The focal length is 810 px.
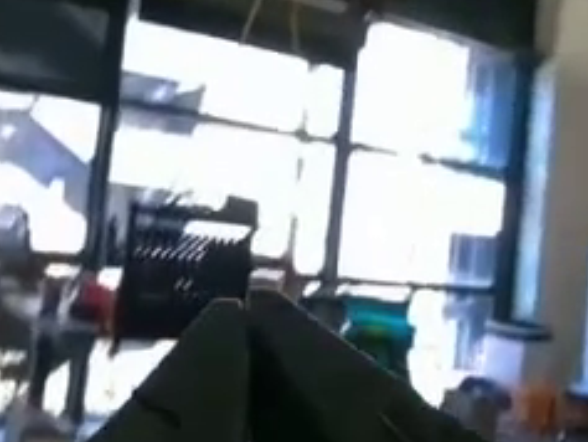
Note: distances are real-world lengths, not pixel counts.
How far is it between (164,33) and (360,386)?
4.26m

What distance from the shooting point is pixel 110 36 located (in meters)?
3.98

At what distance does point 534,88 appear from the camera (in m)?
5.58

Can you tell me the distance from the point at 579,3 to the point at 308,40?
1995mm

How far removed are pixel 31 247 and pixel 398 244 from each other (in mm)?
2365

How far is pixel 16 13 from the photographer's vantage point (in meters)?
3.69

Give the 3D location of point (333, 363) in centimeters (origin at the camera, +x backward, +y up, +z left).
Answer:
(-8.2, -1.4, -0.4)

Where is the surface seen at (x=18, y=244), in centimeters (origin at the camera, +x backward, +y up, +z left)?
(-371.0, -11.5, 131.5)

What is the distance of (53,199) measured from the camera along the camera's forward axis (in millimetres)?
3801

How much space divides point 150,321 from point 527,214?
340.6 cm

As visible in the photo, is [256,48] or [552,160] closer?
[256,48]

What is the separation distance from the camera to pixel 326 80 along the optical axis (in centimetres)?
476.1

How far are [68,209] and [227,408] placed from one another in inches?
155.15

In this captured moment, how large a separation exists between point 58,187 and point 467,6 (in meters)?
2.92

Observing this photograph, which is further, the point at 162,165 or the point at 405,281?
the point at 405,281

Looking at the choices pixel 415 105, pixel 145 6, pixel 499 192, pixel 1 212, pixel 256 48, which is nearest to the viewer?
pixel 1 212

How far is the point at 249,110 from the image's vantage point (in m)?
4.50

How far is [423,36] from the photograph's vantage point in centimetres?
513.5

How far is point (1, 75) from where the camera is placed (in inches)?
144.45

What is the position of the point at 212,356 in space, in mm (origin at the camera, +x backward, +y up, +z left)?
(-81, -14, 8)

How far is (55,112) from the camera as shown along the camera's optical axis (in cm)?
379.8

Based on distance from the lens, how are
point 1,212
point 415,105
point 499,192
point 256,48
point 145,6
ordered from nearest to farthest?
point 1,212
point 145,6
point 256,48
point 415,105
point 499,192
